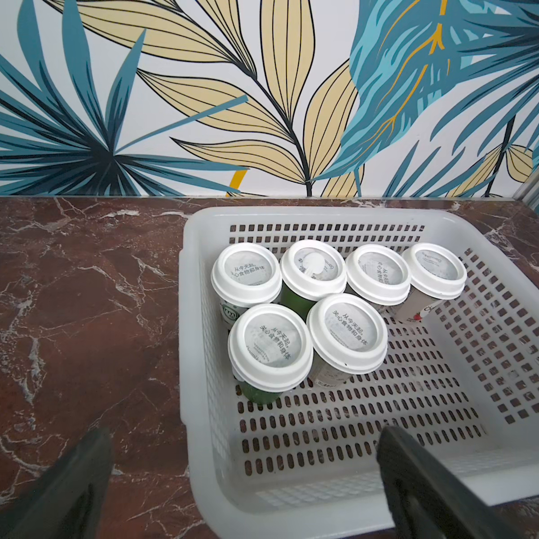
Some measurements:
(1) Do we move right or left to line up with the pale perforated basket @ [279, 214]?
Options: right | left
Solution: right
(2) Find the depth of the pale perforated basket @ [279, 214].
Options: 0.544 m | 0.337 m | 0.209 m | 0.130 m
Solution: 0.337 m
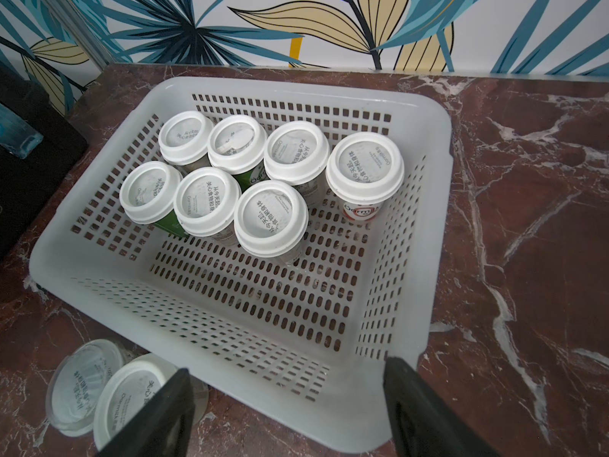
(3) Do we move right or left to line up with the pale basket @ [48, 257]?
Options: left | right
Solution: left
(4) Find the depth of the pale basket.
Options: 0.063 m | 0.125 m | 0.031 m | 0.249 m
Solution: 0.249 m
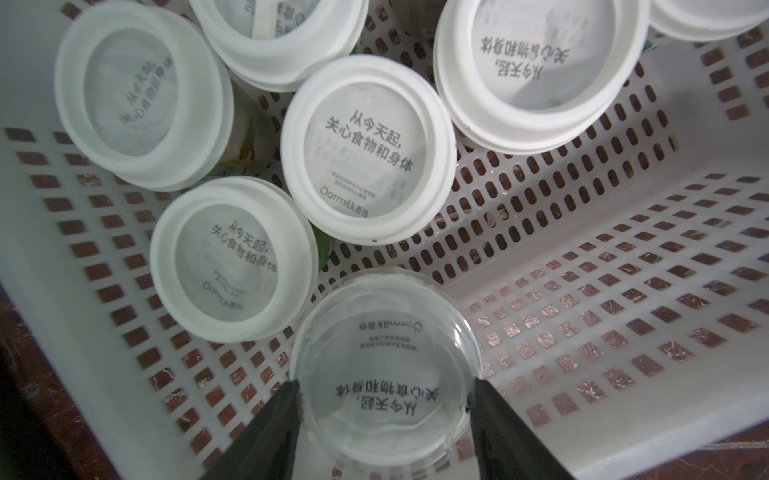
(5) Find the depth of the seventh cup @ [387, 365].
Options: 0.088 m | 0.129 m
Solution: 0.088 m
